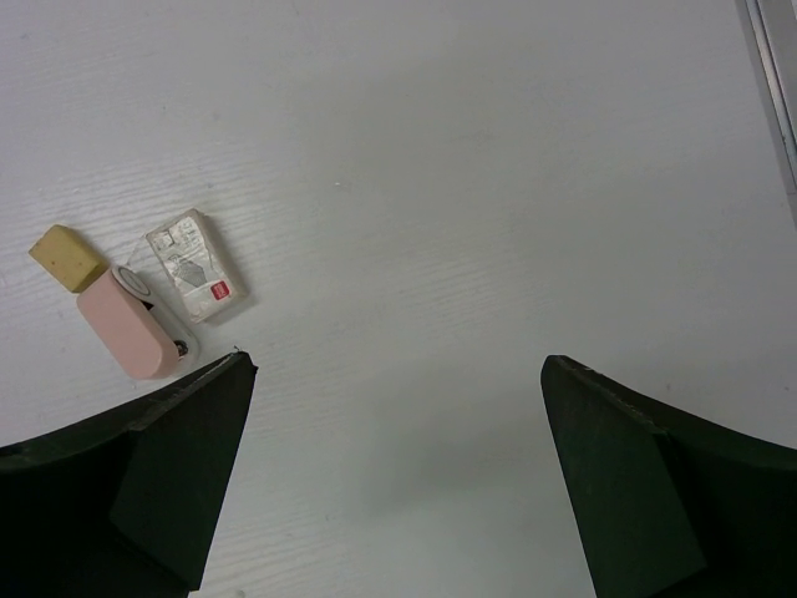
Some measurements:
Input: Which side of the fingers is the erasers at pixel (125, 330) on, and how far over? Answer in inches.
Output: left 5.2 in
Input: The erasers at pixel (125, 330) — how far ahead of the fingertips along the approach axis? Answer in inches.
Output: 2.4 in
